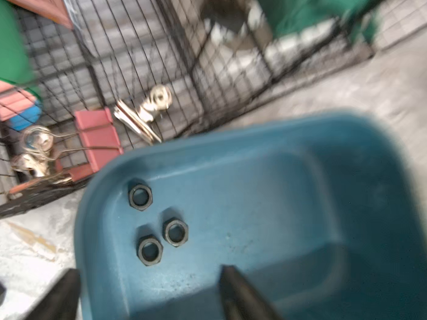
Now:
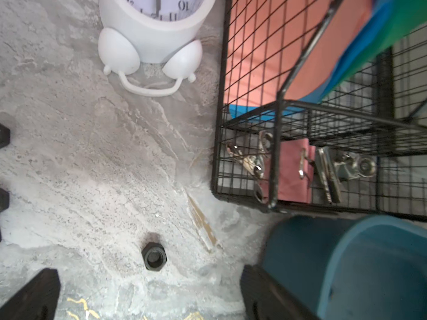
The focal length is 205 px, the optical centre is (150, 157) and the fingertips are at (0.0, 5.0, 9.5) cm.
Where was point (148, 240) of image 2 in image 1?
out of view
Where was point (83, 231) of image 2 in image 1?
out of view
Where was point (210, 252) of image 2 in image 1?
[54, 260]
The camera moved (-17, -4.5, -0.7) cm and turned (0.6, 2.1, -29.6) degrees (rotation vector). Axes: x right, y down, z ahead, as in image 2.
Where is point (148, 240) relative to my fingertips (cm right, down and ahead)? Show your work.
Match in image 1: out of view, so can't triangulate
Depth ≈ 16.8 cm
Right of the camera ≈ -0.2 cm
Down from the camera ≈ 6.4 cm
From the fingertips = (right, down, depth) - fingertips = (-0.2, 6.4, 16.8) - (0.0, 5.0, 9.5) = (-0.2, 1.4, 7.3) cm
Between the fingers? no
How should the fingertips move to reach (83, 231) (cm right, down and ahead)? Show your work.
Match in image 1: out of view, so can't triangulate
Depth ≈ 15.9 cm
Right of the camera ≈ -5.2 cm
Down from the camera ≈ 5.4 cm
From the fingertips = (right, down, depth) - fingertips = (-5.2, 5.4, 15.9) - (0.0, 5.0, 9.5) = (-5.2, 0.4, 6.4) cm
Between the fingers? no
